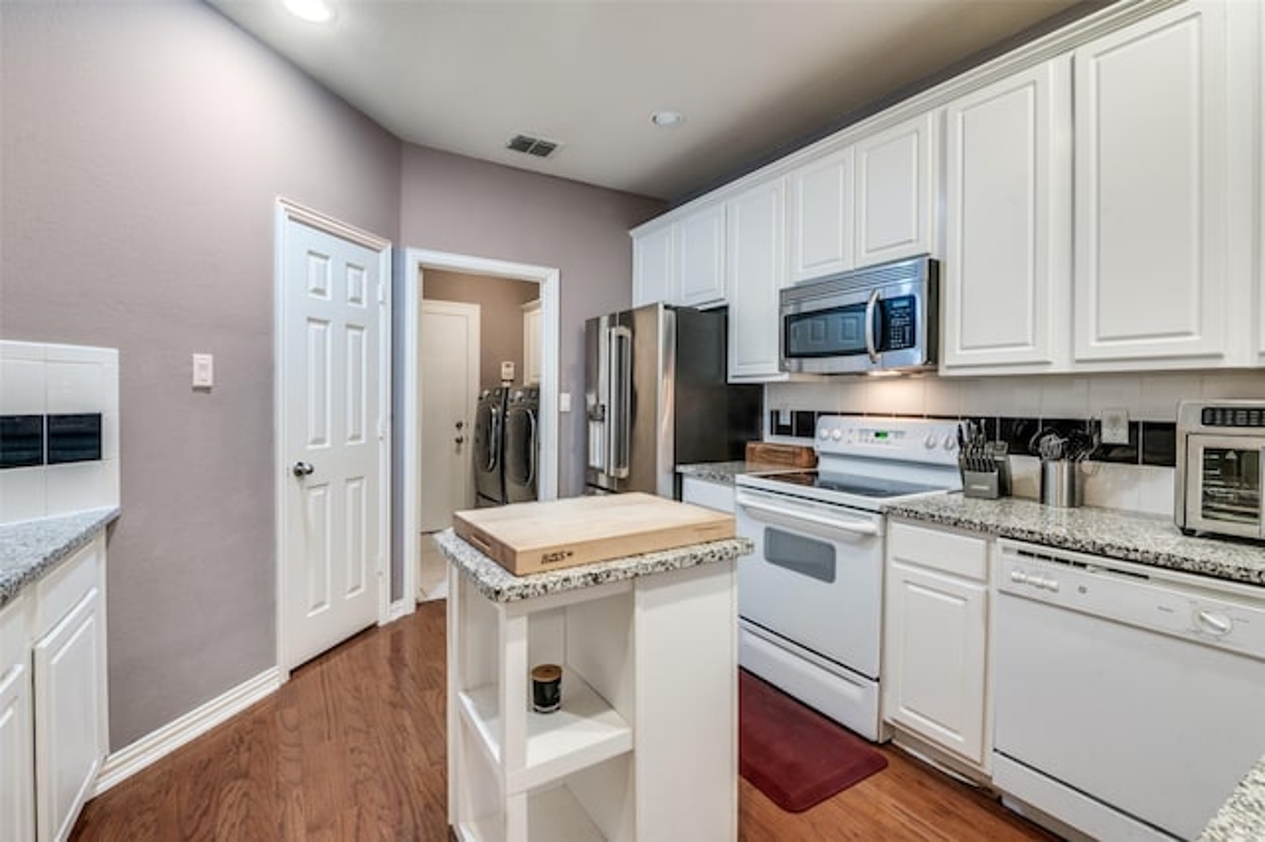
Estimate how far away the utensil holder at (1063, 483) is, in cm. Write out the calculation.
Endpoints: (1062, 458), (1062, 508)
Real span ≈ 17.0 cm
Span in the image = 508 - 458 = 50 px
Focal length ≈ 590 px
Depth = focal length × real span / span in the image = 590 × 17.0 / 50 = 200.6 cm
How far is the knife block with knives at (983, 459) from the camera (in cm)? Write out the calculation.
Endpoints: (981, 420), (984, 499)
Real span ≈ 29.9 cm
Span in the image = √((984 - 981)² + (499 - 420)²) = 79 px
Depth = focal length × real span / span in the image = 590 × 29.9 / 79 = 223.3 cm
